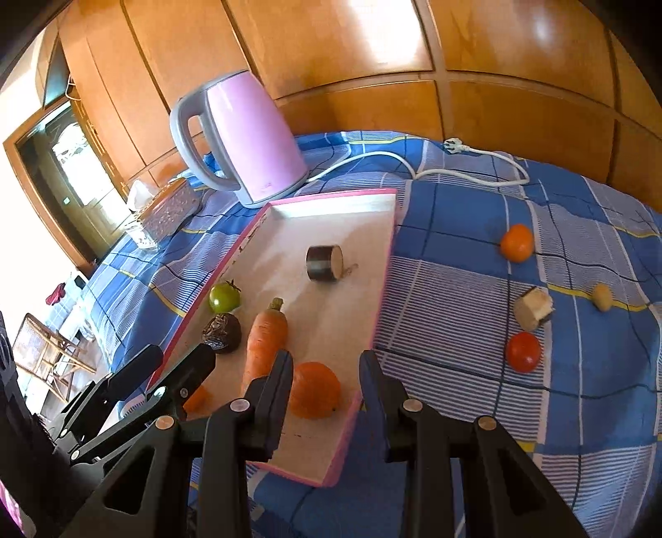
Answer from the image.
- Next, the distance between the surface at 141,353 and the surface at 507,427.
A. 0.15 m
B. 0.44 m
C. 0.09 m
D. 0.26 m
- D.
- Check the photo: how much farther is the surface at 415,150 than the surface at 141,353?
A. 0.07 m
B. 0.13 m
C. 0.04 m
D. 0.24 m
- D.
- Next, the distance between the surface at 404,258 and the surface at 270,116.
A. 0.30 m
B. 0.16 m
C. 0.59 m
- A.
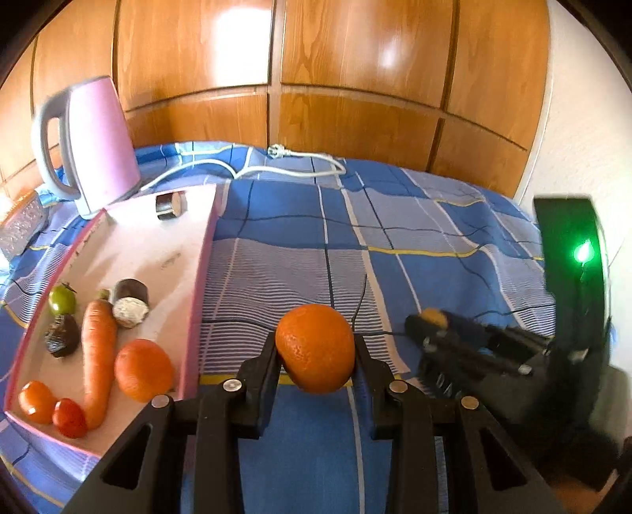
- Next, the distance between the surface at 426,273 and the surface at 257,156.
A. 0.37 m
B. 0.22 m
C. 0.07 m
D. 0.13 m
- A.
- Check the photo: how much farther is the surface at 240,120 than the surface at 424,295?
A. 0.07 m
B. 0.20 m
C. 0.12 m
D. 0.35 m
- B.
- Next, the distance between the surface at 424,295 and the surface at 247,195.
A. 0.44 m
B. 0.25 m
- B.
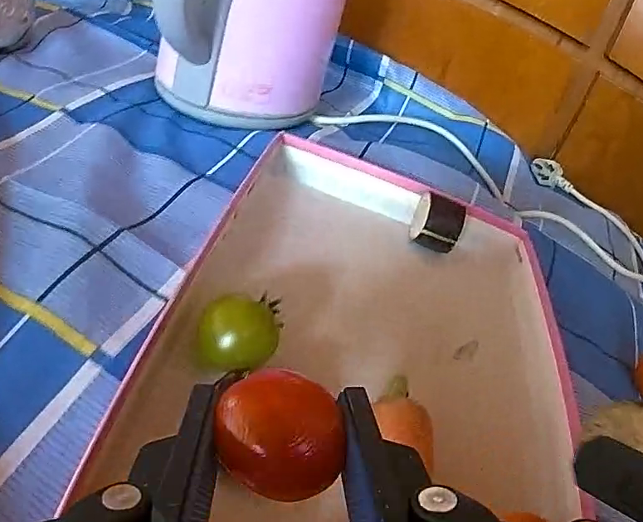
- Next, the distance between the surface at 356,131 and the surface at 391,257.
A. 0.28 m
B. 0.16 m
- B.
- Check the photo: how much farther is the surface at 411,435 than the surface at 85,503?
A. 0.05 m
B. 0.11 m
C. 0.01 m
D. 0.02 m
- B.
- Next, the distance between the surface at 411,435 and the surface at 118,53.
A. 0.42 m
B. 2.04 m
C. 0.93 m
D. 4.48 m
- A.
